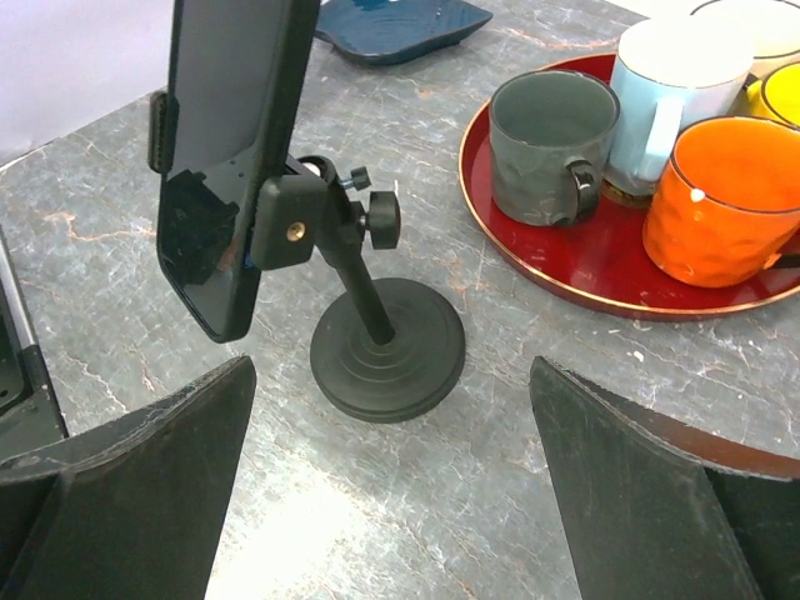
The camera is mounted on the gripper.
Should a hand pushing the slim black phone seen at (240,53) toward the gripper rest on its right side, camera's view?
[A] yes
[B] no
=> [B] no
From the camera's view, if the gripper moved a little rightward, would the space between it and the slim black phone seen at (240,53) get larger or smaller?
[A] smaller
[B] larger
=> [B] larger
